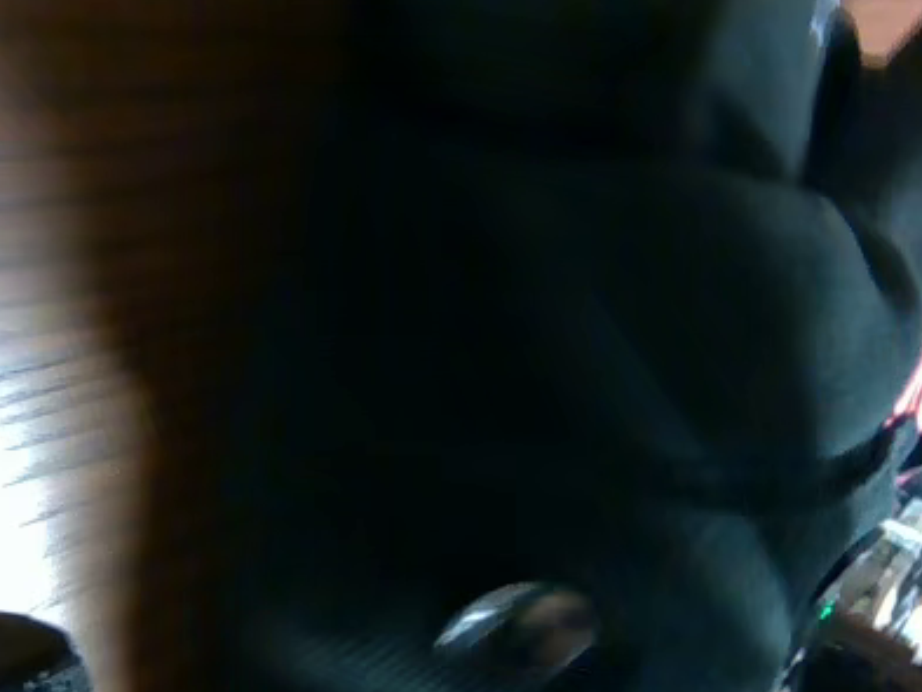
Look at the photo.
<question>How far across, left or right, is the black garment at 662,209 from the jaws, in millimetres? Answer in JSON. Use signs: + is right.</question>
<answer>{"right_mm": 28}</answer>
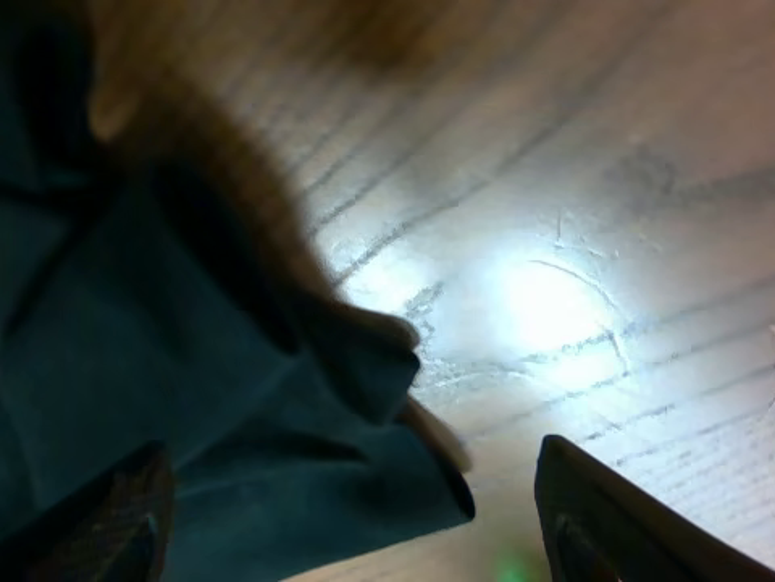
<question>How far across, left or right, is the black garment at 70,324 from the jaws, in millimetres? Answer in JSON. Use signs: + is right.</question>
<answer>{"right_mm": -62}</answer>
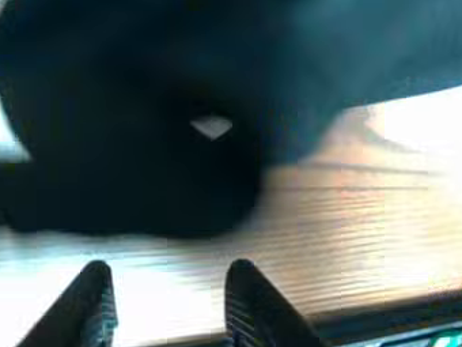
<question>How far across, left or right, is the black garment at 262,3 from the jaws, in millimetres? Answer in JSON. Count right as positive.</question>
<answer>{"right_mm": 39}</answer>
